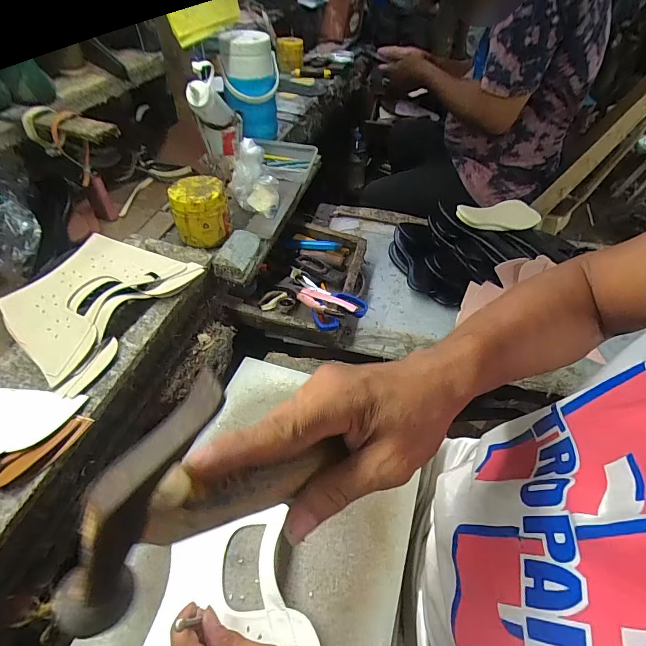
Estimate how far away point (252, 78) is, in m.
0.795
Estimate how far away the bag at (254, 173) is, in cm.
71.8
